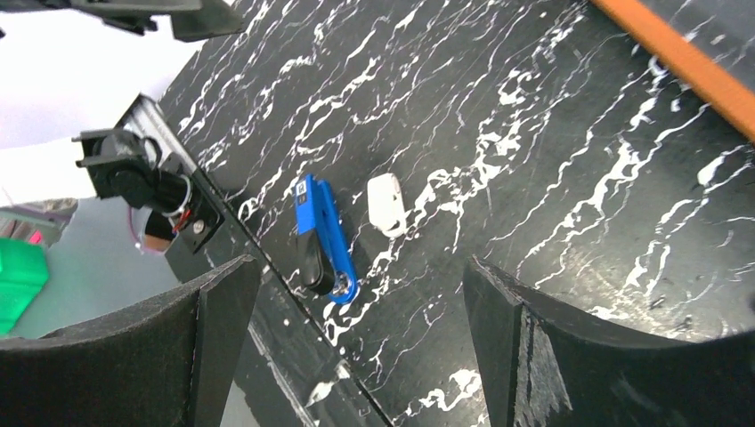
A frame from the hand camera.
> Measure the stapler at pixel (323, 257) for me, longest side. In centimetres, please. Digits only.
14.5
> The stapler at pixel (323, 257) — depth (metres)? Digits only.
0.385
